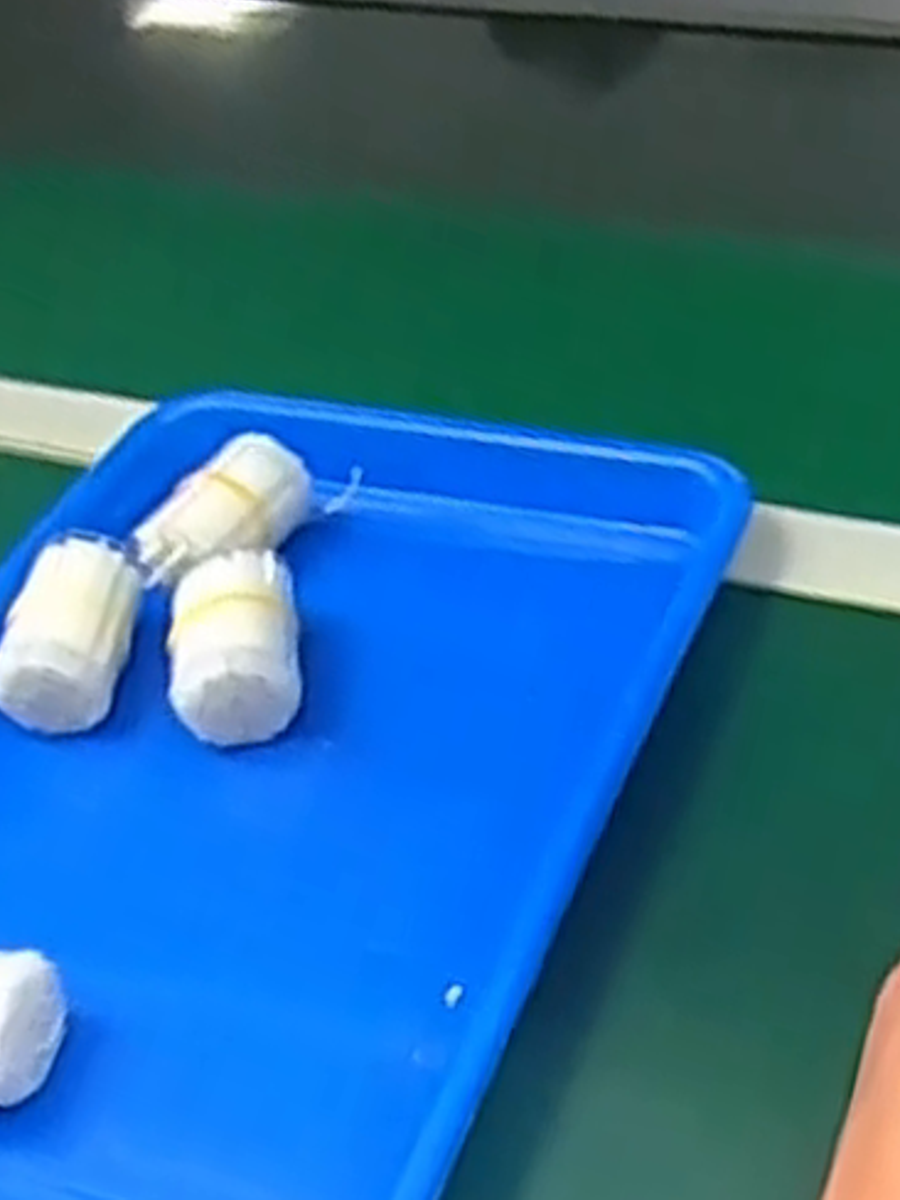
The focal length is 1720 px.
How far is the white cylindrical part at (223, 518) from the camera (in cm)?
60.3
